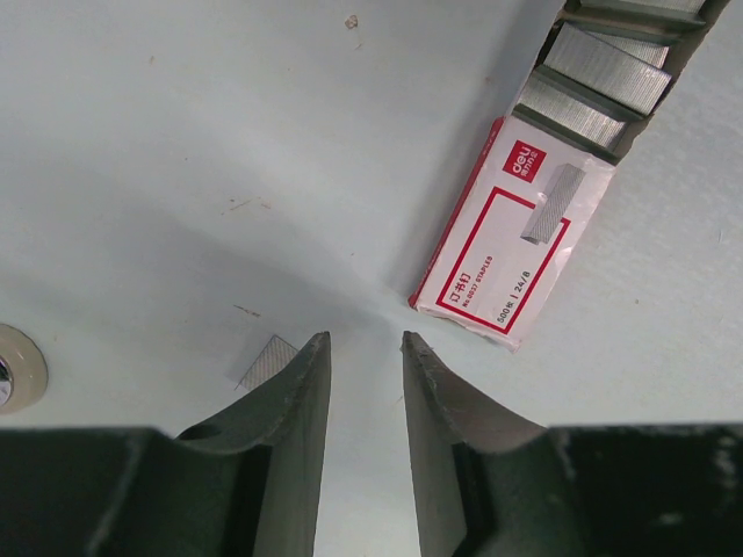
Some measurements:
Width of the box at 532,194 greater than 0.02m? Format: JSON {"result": true}
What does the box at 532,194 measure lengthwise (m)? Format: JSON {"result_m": 0.063}
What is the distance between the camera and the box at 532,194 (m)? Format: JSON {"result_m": 0.136}
